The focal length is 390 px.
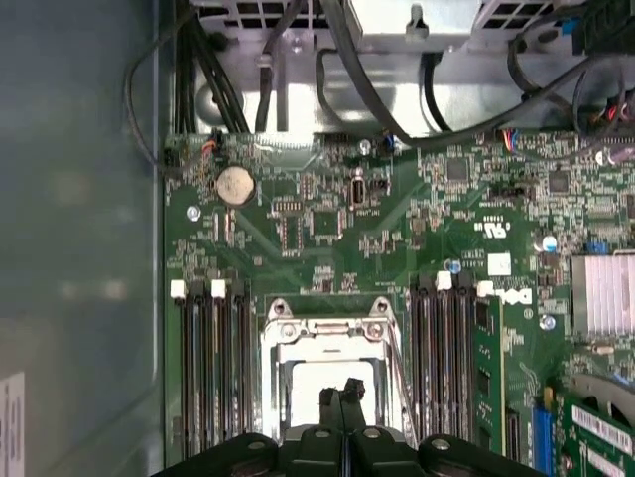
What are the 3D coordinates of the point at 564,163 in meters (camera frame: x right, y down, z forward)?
(0.142, -0.046, 0.223)

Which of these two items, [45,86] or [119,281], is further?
[119,281]

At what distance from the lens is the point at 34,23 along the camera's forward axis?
0.120m

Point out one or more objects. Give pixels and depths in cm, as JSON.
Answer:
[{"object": "green motherboard", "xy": [327, 234], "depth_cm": 21.8}, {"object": "cpu", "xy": [309, 383], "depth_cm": 20.6}]

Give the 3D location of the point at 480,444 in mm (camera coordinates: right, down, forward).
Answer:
(86, 105, 204)

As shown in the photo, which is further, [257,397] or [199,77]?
[199,77]

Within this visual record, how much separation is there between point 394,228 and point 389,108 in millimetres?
74

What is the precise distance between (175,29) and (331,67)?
8.9cm

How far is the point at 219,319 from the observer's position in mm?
211

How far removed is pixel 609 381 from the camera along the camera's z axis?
174 mm

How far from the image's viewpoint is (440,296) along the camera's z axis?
0.687 ft

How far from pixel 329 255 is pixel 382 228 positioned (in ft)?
0.109

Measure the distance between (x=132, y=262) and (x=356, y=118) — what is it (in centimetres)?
14.7

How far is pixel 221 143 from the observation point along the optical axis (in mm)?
205

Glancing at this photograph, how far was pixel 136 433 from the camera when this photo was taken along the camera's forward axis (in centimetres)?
18.4

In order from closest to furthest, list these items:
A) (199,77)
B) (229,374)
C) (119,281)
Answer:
(119,281), (229,374), (199,77)

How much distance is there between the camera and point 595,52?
176mm

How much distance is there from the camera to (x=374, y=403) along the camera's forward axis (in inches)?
8.21
